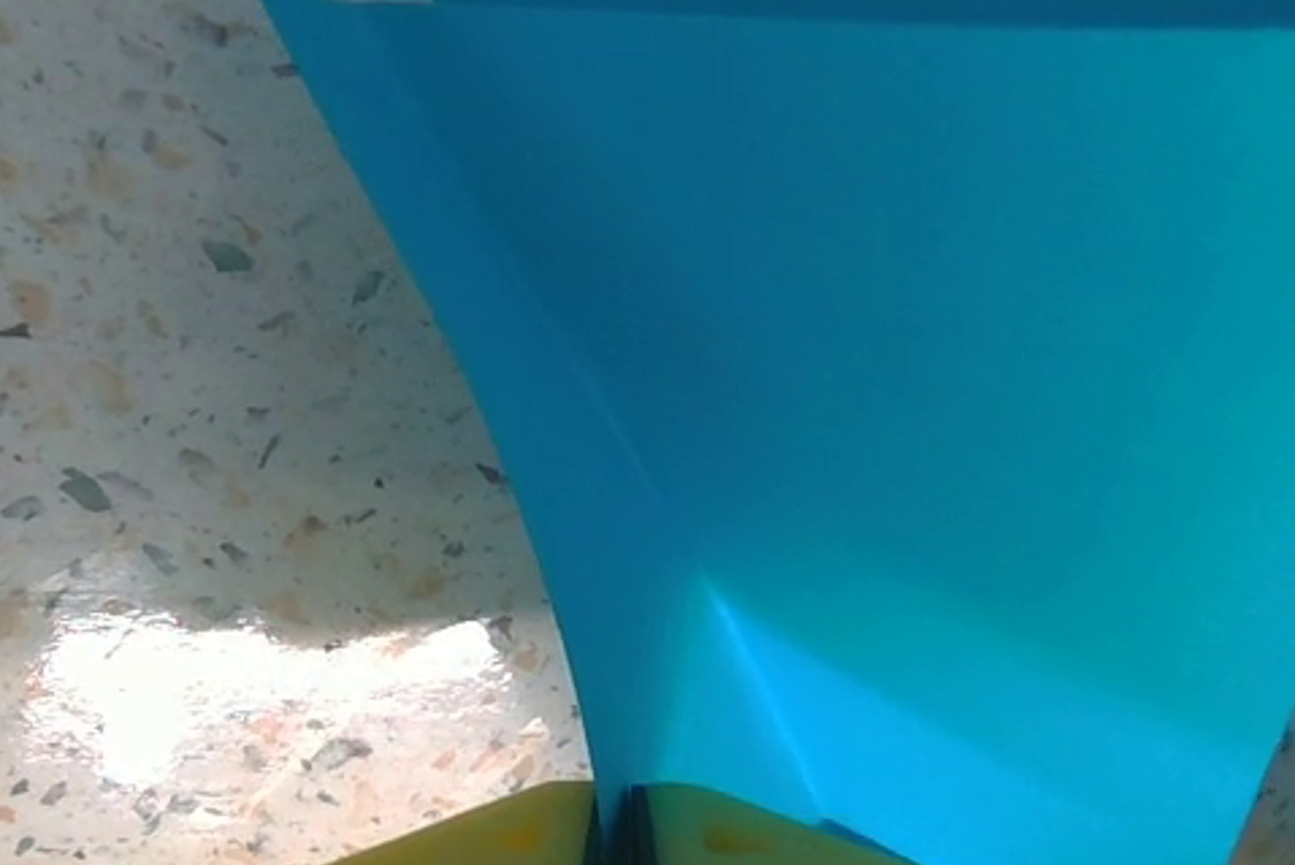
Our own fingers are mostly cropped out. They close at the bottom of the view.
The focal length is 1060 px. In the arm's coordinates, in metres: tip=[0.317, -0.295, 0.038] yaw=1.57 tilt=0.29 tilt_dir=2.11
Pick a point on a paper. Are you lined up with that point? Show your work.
Paper: pixel (960, 391)
Where the gripper would land: (563, 677)
Offset right in the picture ≈ 0.038 m
Offset up in the picture ≈ 0.033 m
Picture right, in the arm's axes = (cos(yaw), sin(yaw)) = (cos(1.57), sin(1.57)) = (0.001, 1.000)
Picture up, in the arm's axes = (-sin(yaw), cos(yaw)) = (-1.000, 0.001)
Move = offset right * picture right + offset up * picture up = 0.038 * (0.001, 1.000) + 0.033 * (-1.000, 0.001) = (-0.033, 0.038) m
New position = tip + move = (0.317, -0.295) + (-0.033, 0.038) = (0.284, -0.257) m
Length of the move = sqrt((-0.033)^2 + 0.038^2) = 0.050 m
Lined up (within 0.02 m)? 0.050 >= 0.02, so no
